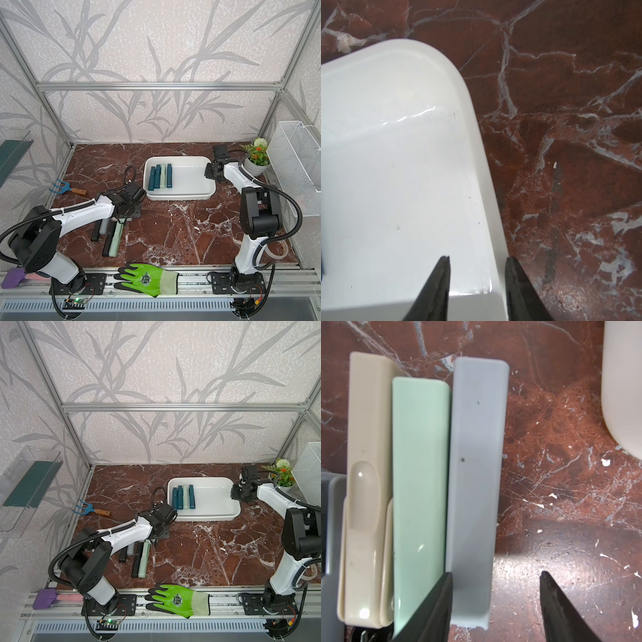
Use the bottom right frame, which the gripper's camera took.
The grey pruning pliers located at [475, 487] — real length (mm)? 127 millimetres
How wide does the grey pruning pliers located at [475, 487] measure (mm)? 25 millimetres
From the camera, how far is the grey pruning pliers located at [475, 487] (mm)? 90 millimetres
